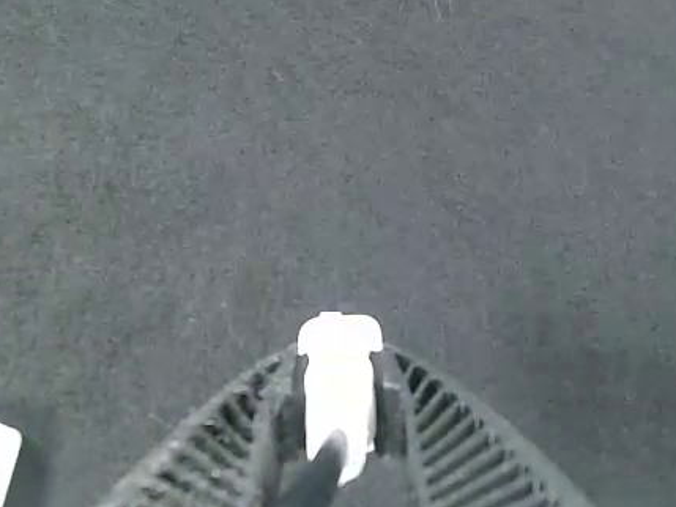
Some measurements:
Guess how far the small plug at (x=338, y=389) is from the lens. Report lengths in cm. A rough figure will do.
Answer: 12 centimetres
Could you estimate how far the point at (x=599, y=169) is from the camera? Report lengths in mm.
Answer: 232 millimetres
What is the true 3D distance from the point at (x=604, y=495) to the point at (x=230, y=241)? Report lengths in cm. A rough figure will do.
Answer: 13 centimetres
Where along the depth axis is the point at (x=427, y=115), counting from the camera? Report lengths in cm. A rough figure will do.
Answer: 24 centimetres
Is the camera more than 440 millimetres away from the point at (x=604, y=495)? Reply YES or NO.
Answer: NO
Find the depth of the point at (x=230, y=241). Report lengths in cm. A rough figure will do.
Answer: 23 centimetres
